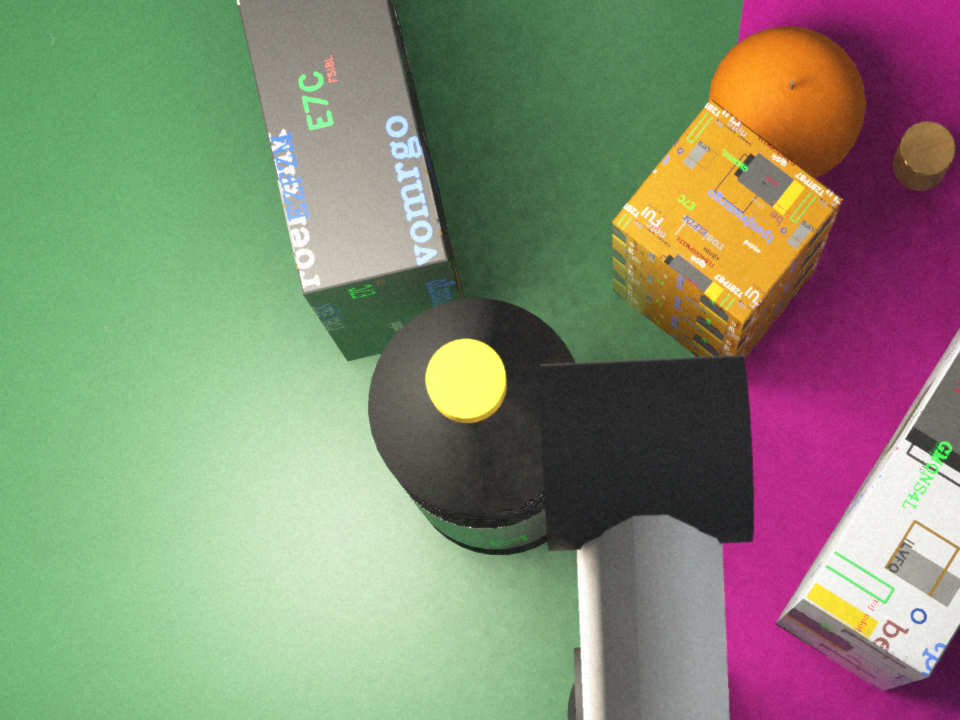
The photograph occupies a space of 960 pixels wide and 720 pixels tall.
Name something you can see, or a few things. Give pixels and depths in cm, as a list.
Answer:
- box (351, 165): 120.5 cm
- cylinder (924, 156): 135.7 cm

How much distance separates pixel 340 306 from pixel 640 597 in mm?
484

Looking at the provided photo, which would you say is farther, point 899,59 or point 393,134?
point 899,59

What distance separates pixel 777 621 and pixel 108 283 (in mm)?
367

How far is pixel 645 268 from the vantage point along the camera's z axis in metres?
1.262

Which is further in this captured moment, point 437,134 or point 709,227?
point 437,134

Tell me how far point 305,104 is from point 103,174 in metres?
0.236

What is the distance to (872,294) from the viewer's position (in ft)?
4.554

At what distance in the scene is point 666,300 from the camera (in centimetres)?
129.9

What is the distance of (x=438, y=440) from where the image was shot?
3.657 feet

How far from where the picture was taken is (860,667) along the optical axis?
1306 millimetres

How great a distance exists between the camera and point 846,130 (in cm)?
134.5

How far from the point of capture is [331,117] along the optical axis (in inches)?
47.56

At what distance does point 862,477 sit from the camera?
4.513 feet

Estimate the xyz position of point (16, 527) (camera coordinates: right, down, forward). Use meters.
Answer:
(-0.227, 0.082, 1.393)

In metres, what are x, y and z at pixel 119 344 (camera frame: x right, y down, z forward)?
(-0.178, -0.008, 1.403)

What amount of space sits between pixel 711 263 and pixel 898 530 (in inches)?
5.53

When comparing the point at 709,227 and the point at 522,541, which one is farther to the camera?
the point at 522,541
